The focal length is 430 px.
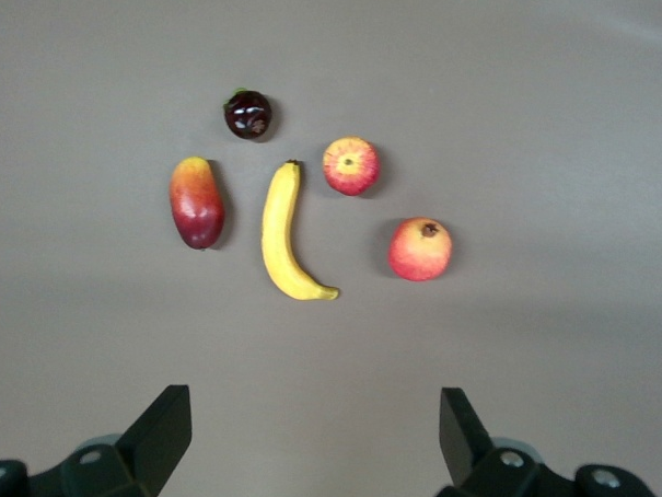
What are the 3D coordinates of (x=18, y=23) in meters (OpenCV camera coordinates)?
(-0.444, -0.319, 0.611)

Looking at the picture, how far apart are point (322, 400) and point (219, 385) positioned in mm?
154

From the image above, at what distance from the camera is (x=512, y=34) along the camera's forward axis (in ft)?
1.70

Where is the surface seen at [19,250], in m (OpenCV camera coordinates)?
(-0.474, 0.003, 0.651)

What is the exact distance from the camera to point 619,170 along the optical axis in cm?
51.6

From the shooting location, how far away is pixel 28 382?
2.215 feet

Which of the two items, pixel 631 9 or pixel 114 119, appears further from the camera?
pixel 114 119

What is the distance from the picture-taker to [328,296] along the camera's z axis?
22.59 inches

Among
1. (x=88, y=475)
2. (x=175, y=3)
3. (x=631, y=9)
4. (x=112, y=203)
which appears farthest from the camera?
(x=112, y=203)

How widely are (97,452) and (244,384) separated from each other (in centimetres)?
54.0

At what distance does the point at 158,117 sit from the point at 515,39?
485 mm

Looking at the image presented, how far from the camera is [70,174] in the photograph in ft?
2.05

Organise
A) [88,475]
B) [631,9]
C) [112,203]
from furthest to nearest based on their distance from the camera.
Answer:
[112,203], [631,9], [88,475]

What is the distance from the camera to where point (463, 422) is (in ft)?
0.41

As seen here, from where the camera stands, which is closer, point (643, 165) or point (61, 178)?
point (643, 165)

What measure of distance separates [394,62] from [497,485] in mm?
539

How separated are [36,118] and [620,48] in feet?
2.60

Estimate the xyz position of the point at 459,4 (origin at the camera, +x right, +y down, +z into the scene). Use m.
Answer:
(0.161, -0.305, 0.524)

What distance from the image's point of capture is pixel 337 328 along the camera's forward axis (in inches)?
23.31

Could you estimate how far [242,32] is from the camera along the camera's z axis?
567 millimetres

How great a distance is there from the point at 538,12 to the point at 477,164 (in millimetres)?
197

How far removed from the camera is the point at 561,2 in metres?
0.51

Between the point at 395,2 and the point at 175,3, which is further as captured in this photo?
the point at 175,3
